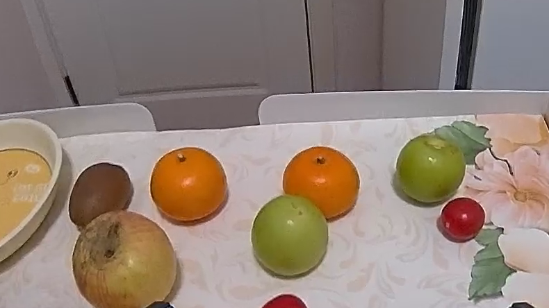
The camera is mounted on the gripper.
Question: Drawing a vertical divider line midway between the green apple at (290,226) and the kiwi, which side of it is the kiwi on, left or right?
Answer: Left

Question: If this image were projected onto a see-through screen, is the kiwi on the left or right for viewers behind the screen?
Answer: Right

